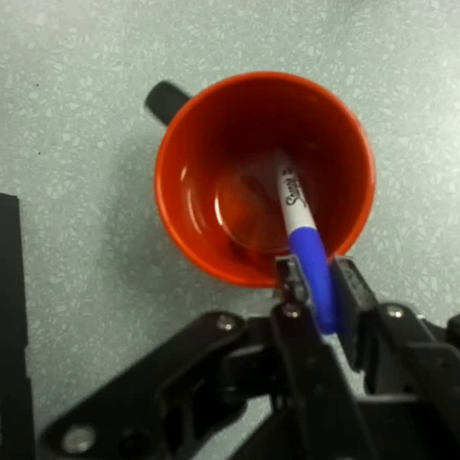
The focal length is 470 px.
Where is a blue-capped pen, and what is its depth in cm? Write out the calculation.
Pixel: (305, 243)
Endpoints: (290, 250), (321, 239)
Size in the image = √((321 - 290)² + (250 - 239)²) = 33 px
Physical size ≈ 1.2 cm
Distance from the camera = focal length × physical size / size in the image = 470 × 1.2 / 33 = 17.1 cm
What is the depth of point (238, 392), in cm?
12.2
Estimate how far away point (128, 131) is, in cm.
28.6
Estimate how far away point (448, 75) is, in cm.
26.2
